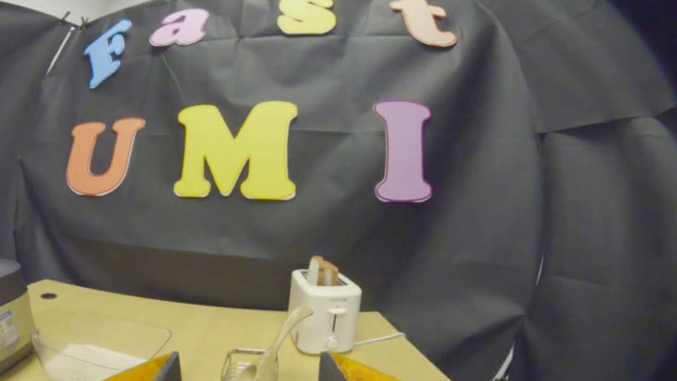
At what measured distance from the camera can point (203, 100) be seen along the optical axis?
83.8 cm

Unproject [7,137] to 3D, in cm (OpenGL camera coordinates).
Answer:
(-121.2, 34.5, -64.7)

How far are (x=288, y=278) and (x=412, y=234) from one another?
0.355 meters

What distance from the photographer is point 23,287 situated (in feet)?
0.879

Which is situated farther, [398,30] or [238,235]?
[398,30]

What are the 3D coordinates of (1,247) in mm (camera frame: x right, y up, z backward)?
(-1238, -167, -597)

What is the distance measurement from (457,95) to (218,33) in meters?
0.788

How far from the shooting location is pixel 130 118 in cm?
82.8

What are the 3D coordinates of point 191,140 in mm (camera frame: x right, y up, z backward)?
(-413, 182, -813)

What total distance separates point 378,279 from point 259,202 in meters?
0.395

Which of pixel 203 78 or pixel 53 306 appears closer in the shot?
pixel 53 306

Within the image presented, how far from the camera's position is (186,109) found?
0.829 metres

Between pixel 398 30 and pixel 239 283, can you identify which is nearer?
pixel 239 283

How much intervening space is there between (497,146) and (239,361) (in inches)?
33.59

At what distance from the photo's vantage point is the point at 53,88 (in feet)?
2.595

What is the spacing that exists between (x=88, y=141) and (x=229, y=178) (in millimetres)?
571

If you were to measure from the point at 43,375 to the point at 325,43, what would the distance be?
1.137 metres

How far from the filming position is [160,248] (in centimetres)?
75.1

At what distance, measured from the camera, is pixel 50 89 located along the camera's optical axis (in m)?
0.787

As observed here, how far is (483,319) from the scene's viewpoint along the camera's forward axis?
2.304ft

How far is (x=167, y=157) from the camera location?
805 mm
